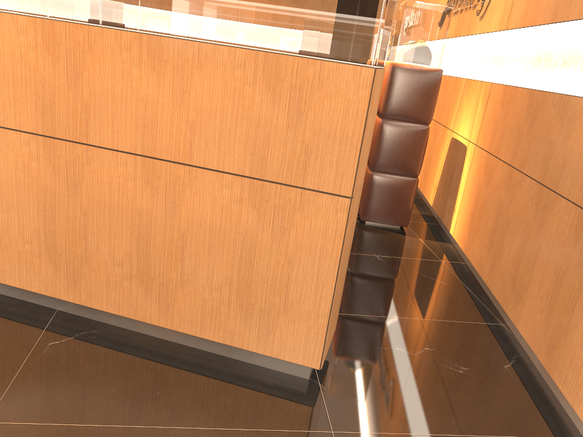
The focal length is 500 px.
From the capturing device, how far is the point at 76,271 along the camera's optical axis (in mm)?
2508

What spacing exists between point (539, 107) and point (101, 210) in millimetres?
2642

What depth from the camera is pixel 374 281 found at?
360 cm

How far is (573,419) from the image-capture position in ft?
7.83

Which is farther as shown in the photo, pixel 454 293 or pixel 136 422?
pixel 454 293

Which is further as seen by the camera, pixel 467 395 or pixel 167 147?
pixel 467 395

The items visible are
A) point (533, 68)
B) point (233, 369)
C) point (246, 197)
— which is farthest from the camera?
point (533, 68)

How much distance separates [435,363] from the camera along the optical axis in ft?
8.86

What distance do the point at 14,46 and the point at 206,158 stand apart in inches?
39.9

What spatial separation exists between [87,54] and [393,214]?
3.24 metres

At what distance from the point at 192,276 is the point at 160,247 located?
0.20m

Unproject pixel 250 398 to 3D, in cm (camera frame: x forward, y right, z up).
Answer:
(223, -18, -79)

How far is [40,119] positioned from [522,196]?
2.77 metres

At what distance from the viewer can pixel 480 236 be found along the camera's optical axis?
383 cm

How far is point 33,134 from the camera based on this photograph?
7.74 ft

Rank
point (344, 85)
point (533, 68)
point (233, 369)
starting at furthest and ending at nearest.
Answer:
point (533, 68) → point (233, 369) → point (344, 85)

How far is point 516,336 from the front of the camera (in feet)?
10.2

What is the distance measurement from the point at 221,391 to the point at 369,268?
1.86 meters

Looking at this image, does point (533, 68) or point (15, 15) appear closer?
point (15, 15)

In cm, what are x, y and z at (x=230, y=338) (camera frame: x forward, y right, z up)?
(239, -29, -57)

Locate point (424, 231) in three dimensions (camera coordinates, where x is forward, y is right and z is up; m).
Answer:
(4.88, 1.28, -0.13)

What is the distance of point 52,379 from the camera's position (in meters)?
2.16

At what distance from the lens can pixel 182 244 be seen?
231 cm
